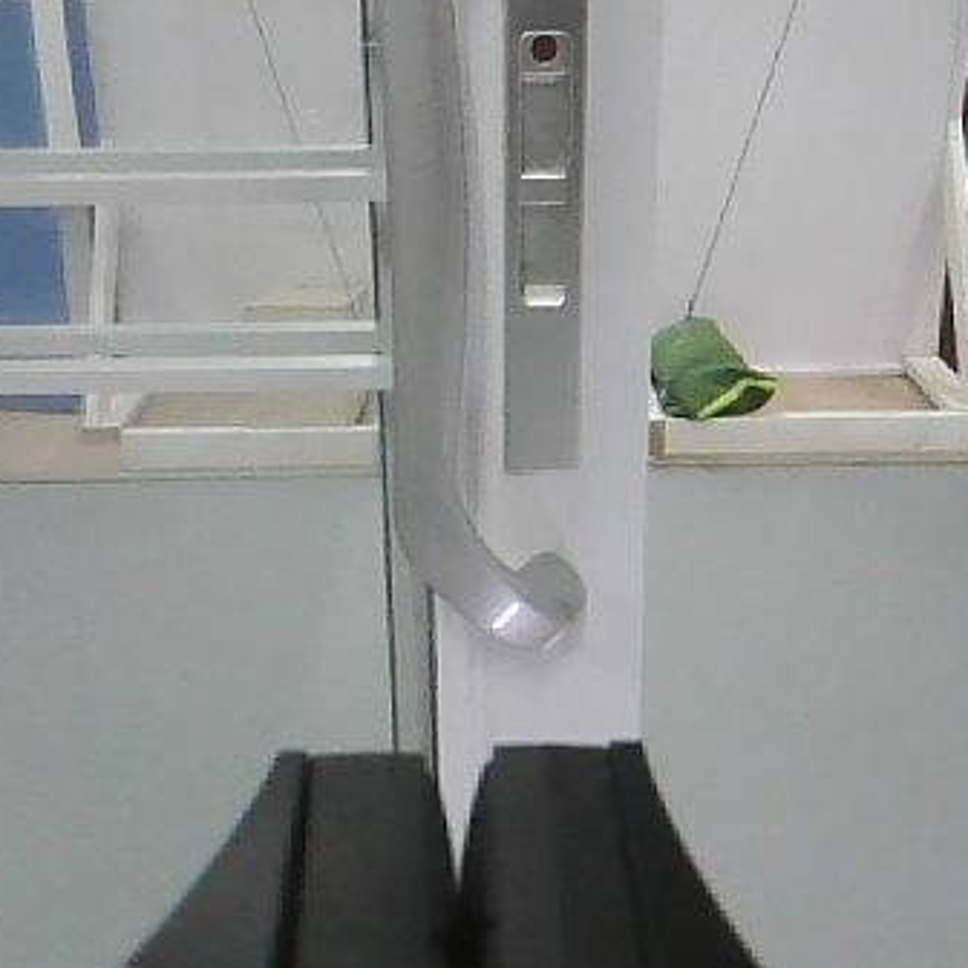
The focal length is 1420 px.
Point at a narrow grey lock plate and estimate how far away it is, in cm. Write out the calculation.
Pixel: (540, 56)
Edge pixels: (508, 163), (580, 164)
Size in the image = sqrt((580 - 508)^2 + (164 - 163)^2) = 72 px
Actual size ≈ 2.4 cm
Distance from the camera = focal length * actual size / size in the image = 1420 * 2.4 / 72 = 47.3 cm
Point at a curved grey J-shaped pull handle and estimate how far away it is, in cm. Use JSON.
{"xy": [528, 603], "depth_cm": 51.7}
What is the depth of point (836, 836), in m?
1.640
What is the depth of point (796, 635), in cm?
210.7
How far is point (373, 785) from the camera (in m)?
0.107
